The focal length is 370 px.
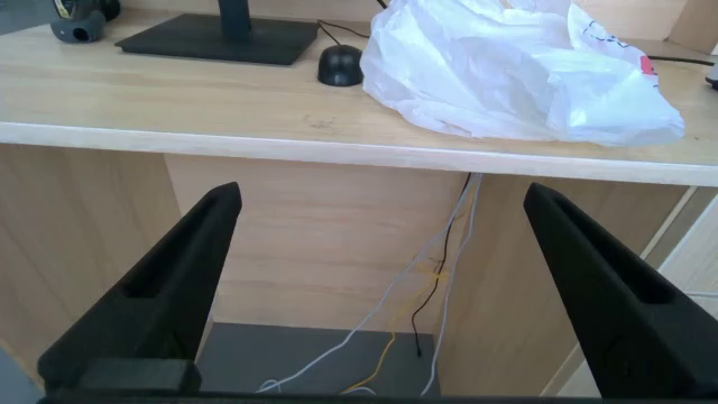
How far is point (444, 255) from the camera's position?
96.3cm

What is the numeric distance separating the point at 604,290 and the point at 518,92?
0.678 feet

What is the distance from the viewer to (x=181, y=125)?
0.33m

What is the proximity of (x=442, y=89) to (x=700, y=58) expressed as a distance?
1.833 feet

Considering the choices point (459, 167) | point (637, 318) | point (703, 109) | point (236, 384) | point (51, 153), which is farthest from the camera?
point (236, 384)

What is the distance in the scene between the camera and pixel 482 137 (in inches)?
12.70

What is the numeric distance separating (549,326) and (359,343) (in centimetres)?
68.7

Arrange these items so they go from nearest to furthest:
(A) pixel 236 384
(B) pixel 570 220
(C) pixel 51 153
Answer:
1. (B) pixel 570 220
2. (C) pixel 51 153
3. (A) pixel 236 384

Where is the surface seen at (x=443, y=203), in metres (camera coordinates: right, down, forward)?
(0.211, -0.013, 0.877)

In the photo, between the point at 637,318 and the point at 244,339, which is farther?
the point at 244,339

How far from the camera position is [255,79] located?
0.41 metres

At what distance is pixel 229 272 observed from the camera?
105.1 centimetres

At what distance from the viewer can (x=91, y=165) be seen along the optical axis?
0.62 m

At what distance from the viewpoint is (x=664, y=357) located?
70 millimetres

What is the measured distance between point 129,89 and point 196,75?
7.1 centimetres

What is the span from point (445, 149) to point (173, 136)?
23.6 centimetres

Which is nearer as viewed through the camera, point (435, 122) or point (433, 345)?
point (435, 122)

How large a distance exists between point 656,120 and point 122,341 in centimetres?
30.0

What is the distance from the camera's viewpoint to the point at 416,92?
0.33 meters

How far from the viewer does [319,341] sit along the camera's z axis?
3.692 ft

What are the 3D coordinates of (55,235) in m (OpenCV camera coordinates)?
(-0.465, 0.040, 0.564)

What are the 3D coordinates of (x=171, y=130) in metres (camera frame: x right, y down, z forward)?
(-0.162, -0.069, 0.320)
